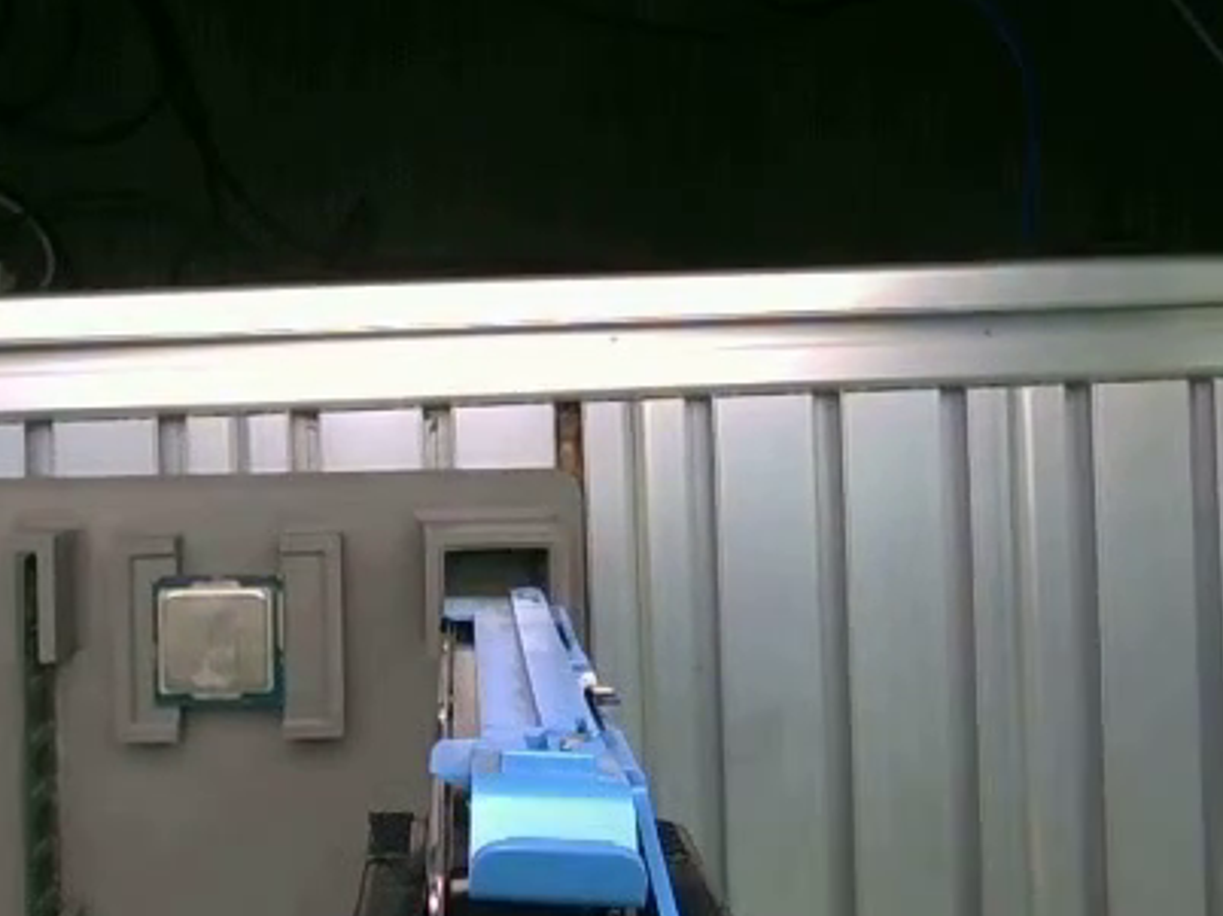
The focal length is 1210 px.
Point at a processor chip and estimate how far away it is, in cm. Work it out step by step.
Pixel: (214, 625)
Edge pixels: (219, 579), (219, 704)
Size in the image = 704 - 579 = 125 px
Actual size ~ 3.6 cm
Depth = focal length * actual size / size in the image = 1210 * 3.6 / 125 = 34.8 cm
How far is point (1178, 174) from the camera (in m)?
1.238
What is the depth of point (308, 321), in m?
0.363
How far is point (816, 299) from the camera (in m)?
0.369
